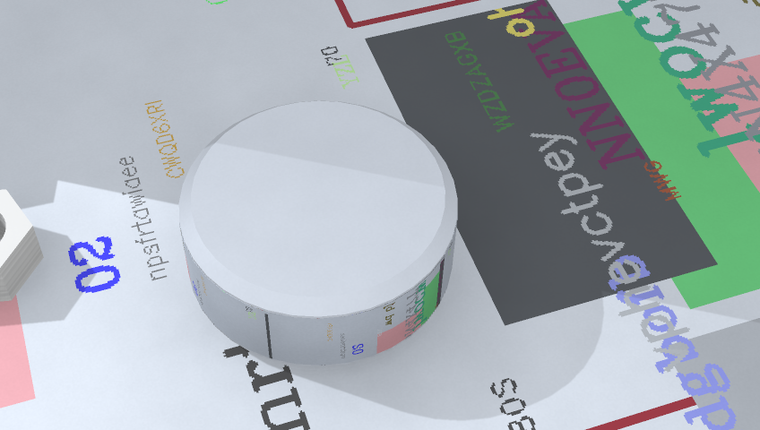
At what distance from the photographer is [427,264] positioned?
0.344 m

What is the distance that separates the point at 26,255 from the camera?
373 millimetres

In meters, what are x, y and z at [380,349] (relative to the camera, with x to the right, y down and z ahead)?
(0.000, 0.041, 0.356)

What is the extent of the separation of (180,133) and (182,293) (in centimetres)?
6.9

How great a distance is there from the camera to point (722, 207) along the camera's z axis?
0.402 metres

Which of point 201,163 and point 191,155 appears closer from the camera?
point 201,163

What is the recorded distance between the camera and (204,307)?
36.2cm

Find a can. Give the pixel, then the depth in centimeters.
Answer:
(319, 232), 34.8 centimeters

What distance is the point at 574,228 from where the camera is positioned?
0.395m

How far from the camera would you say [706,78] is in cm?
44.1

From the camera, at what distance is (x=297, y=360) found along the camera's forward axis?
0.353 m

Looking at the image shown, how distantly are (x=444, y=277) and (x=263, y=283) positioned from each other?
0.058 m

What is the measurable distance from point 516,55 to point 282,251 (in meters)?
0.149

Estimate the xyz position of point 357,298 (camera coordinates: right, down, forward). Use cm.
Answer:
(-0.6, 2.4, 33.5)

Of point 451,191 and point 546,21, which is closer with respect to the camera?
point 451,191

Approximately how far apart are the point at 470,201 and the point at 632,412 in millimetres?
92

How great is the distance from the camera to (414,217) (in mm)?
352

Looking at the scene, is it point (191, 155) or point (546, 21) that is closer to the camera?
point (191, 155)
